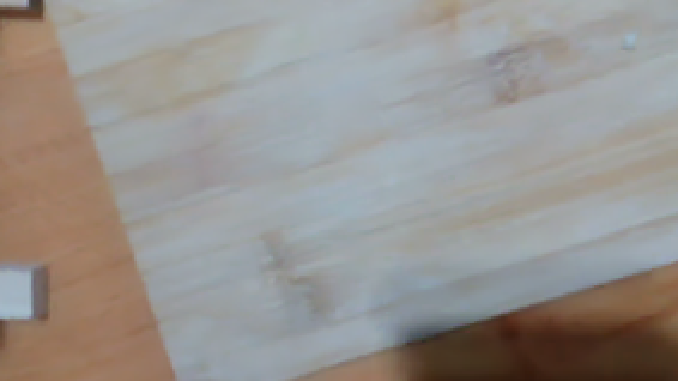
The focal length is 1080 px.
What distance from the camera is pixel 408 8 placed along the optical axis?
396 millimetres

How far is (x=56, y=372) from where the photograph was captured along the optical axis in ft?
1.382

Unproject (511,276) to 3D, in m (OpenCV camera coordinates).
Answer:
(0.064, 0.032, 0.401)

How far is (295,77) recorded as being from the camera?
1.306 feet

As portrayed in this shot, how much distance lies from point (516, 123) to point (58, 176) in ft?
0.574

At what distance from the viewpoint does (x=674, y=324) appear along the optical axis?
1.366 feet

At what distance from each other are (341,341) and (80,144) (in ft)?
0.413

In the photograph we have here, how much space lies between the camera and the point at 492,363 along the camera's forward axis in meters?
0.418

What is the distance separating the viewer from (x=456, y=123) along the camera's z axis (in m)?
0.398

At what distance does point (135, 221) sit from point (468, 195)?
12.4 centimetres

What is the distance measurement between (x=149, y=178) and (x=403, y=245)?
0.098 meters

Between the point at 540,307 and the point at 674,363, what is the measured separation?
0.055 m

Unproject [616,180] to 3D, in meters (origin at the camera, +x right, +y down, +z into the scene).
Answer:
(0.101, -0.003, 0.398)

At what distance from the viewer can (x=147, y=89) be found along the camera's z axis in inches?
15.71

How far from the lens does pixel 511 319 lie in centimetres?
41.7

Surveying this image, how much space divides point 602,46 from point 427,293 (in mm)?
108

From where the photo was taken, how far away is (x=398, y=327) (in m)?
0.402

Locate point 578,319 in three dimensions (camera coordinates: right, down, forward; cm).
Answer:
(9.2, 5.0, 41.7)
